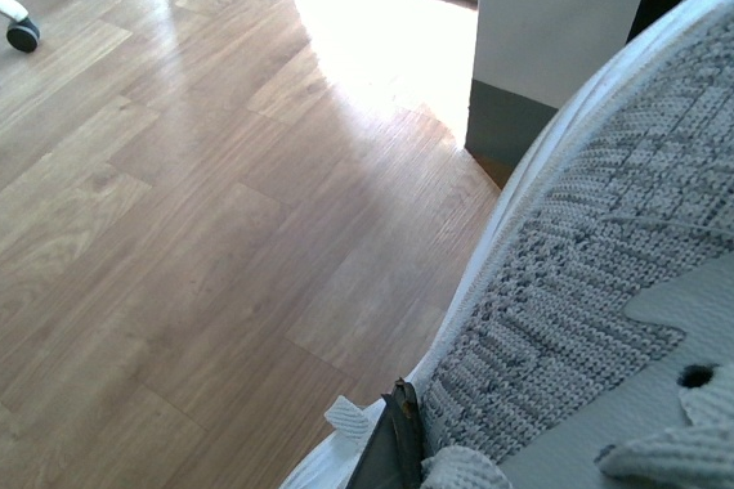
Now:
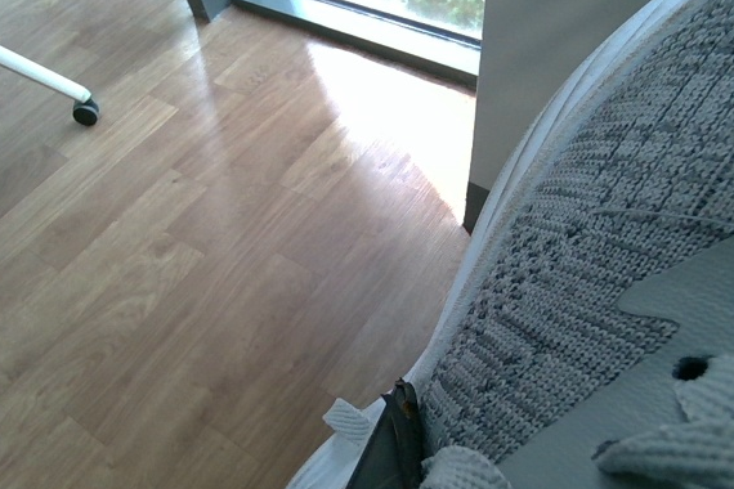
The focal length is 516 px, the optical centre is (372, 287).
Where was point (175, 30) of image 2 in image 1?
out of view
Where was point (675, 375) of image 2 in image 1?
on the gripper
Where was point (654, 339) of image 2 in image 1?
on the gripper
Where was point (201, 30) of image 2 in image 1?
out of view
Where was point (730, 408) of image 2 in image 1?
on the gripper
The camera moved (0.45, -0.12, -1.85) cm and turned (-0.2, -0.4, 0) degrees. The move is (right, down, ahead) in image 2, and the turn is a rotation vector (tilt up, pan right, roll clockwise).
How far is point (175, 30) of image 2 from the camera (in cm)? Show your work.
Same point in image 1: out of view, so can't triangulate
Depth by eye ≈ 127.3 cm
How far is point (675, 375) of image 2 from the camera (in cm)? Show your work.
Same point in image 1: it moves with the camera, so can't triangulate
Depth by eye ≈ 6.5 cm
